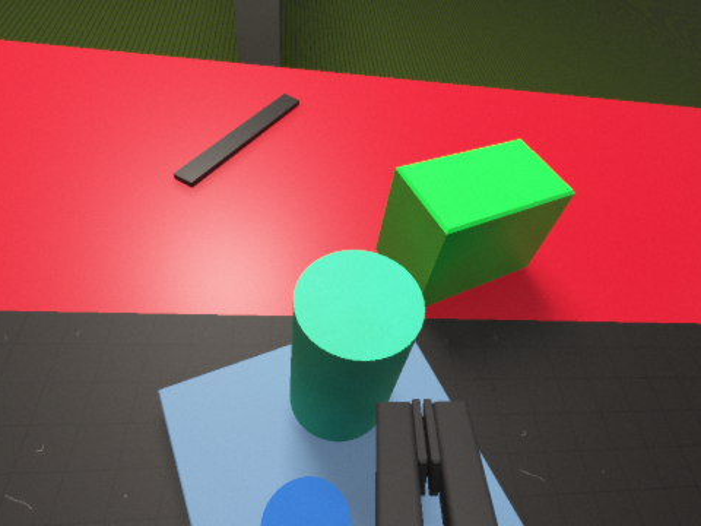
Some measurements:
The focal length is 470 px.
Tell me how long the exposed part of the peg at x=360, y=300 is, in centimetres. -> 7.0
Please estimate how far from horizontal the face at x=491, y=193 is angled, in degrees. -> 0
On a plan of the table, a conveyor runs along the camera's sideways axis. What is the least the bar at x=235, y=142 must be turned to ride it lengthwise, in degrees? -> 60
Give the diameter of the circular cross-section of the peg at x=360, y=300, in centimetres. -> 4.1
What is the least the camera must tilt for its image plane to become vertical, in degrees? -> 51
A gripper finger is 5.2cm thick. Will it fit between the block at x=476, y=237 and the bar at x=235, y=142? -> Yes
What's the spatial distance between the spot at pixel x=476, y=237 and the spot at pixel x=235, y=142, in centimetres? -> 17.5
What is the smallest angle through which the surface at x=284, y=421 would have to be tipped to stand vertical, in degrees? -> 90
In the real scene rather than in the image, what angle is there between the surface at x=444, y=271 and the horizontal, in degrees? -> 90
